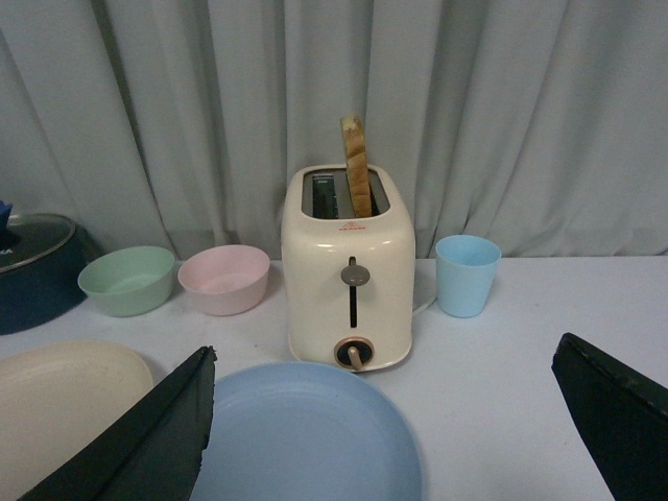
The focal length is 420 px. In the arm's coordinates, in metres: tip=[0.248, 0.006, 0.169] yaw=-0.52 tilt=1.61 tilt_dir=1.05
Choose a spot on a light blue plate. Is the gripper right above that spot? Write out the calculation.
Light blue plate: pixel (304, 439)
Where the gripper would land: below the picture
Offset right in the picture ≈ -0.042 m
Offset up in the picture ≈ 0.171 m
Picture right, in the arm's axes = (cos(yaw), sin(yaw)) = (cos(-0.52), sin(-0.52)) = (0.868, -0.497)
Picture up, in the arm's axes = (-sin(yaw), cos(yaw)) = (0.497, 0.868)
Move = offset right · picture right + offset up · picture up = -0.042 · (0.868, -0.497) + 0.171 · (0.497, 0.868) = (0.049, 0.169) m
New position = tip + move = (0.248, 0.006) + (0.049, 0.169) = (0.297, 0.175) m
Length of the move = √(0.049² + 0.169²) = 0.176 m
Lined up (within 0.02 m)? 0.176 ≥ 0.02, so no
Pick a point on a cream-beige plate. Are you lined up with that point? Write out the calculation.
Cream-beige plate: pixel (63, 402)
Where the gripper would land: below the picture
Offset right in the picture ≈ -0.283 m
Offset up in the picture ≈ 0.213 m
Picture right, in the arm's axes = (cos(yaw), sin(yaw)) = (cos(-0.52), sin(-0.52)) = (0.868, -0.497)
Picture up, in the arm's axes = (-sin(yaw), cos(yaw)) = (0.497, 0.868)
Move = offset right · picture right + offset up · picture up = -0.283 · (0.868, -0.497) + 0.213 · (0.497, 0.868) = (-0.140, 0.326) m
New position = tip + move = (0.248, 0.006) + (-0.140, 0.326) = (0.108, 0.332) m
Length of the move = √((-0.140)² + 0.326²) = 0.355 m
Lined up (within 0.02 m)? 0.355 ≥ 0.02, so no
